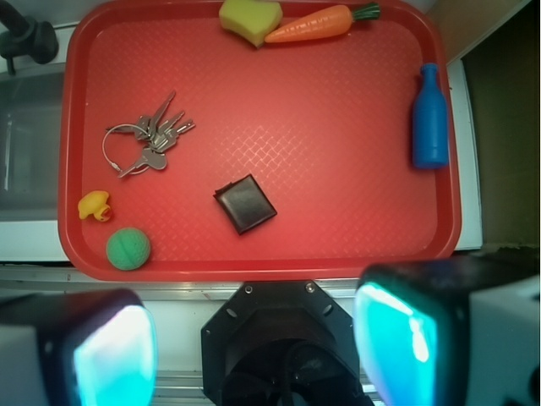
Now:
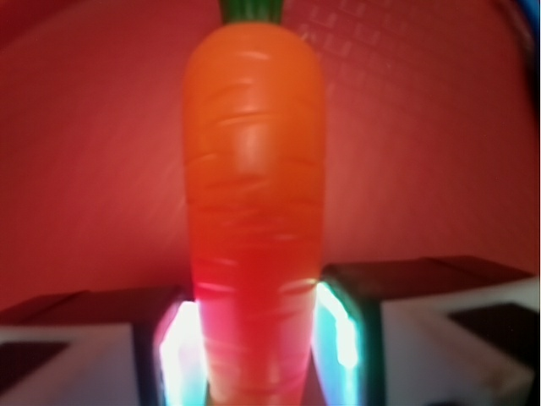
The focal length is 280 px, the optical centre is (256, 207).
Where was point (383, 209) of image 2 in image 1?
[331, 118]
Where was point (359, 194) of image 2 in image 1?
[325, 110]
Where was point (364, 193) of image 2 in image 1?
[327, 110]
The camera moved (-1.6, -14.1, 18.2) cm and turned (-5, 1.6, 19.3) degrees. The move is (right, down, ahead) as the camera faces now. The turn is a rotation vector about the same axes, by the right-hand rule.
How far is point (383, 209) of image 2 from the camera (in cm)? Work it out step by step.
Same point in image 1: (331, 118)
Lens distortion: small
With the camera's turn undone = (331, 118) rotated by (5, -1.6, -19.3) degrees = (287, 72)
Disparity in y = 72 − 209 = -137 px
Pixels from centre = 72 − 207 = -135 px
Depth = (focal length × move down − pixels from centre × move ahead) ÷ disparity = (280 × (-14.1) − (-135) × 18.2) ÷ (-137) = (-3948 − (-2457)) ÷ (-137) = -1491 ÷ (-137) = 10.9 cm
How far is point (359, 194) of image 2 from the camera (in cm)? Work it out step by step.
Same point in image 1: (325, 110)
Lens distortion: small
With the camera's turn undone = (325, 110) rotated by (5, -1.6, -19.3) degrees = (278, 66)
Disparity in y = 66 − 194 = -128 px
Pixels from centre = 66 − 207 = -141 px
Depth = (focal length × move down − pixels from centre × move ahead) ÷ disparity = (280 × (-14.1) − (-141) × 18.2) ÷ (-128) = (-3948 − (-2566.2)) ÷ (-128) = -1381.8 ÷ (-128) = 10.8 cm
